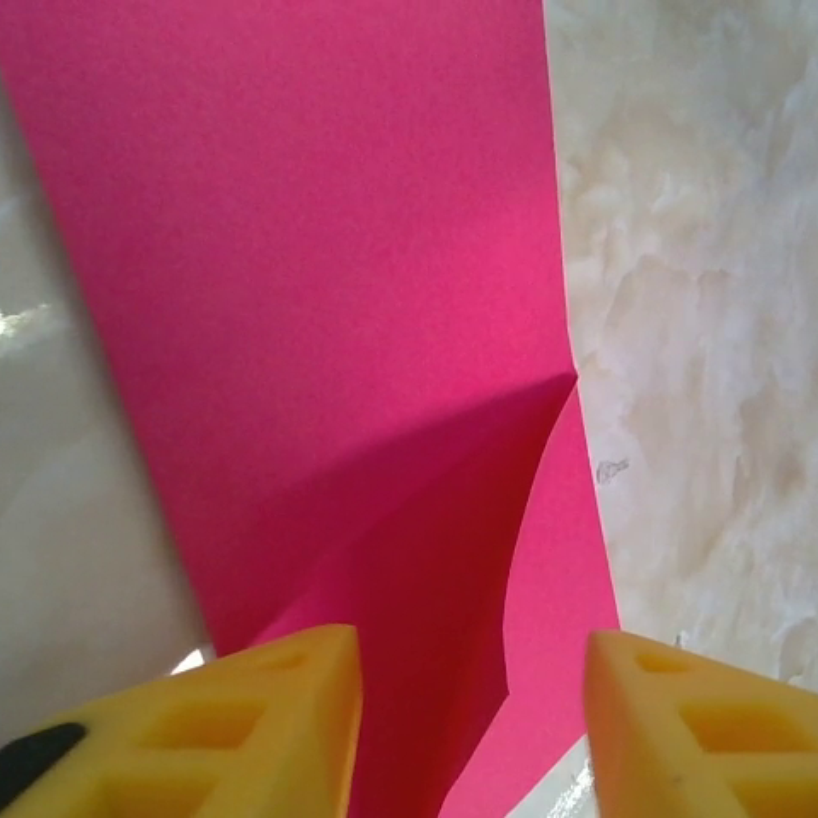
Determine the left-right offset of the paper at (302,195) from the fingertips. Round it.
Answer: 3cm to the left
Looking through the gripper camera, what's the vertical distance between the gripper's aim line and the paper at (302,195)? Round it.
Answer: 6cm up
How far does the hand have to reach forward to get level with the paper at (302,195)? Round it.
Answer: 4cm
